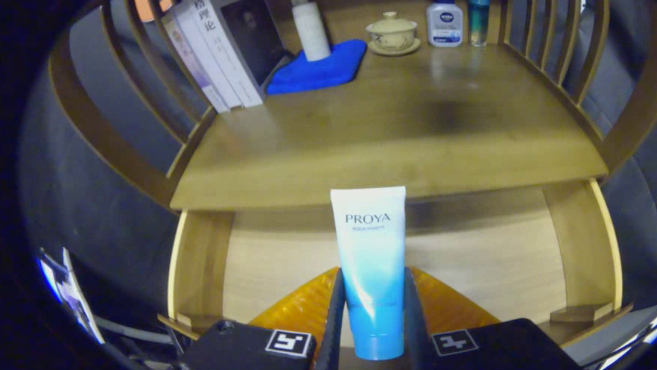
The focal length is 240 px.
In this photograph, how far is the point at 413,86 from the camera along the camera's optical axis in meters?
0.278

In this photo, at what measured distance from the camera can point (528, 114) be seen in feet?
0.648

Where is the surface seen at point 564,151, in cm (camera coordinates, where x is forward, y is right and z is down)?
(15.6, 24.3, -4.0)

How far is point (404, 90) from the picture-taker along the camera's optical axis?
0.276 meters

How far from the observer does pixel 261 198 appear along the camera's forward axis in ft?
0.782

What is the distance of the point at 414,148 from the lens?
0.217 m

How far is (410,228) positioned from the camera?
0.284 metres

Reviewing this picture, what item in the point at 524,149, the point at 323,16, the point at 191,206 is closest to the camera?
the point at 524,149

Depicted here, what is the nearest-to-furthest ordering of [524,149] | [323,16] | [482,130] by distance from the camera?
[524,149], [482,130], [323,16]

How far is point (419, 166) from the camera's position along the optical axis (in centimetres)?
20.4

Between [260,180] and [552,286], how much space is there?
1.269 ft

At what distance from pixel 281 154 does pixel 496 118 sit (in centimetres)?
24.9

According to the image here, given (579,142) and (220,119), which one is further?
(220,119)

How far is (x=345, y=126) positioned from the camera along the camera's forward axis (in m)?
0.263

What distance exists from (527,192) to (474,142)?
153 millimetres

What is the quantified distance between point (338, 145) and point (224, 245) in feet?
0.852

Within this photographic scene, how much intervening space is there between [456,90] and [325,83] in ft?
0.598

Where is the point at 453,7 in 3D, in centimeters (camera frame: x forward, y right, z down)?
(24.5, 18.3, -33.9)

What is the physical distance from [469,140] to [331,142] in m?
0.144

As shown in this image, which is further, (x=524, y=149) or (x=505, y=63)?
(x=505, y=63)

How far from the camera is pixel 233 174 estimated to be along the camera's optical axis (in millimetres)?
271

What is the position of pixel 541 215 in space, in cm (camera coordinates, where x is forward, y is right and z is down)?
(22.5, 28.2, 5.2)
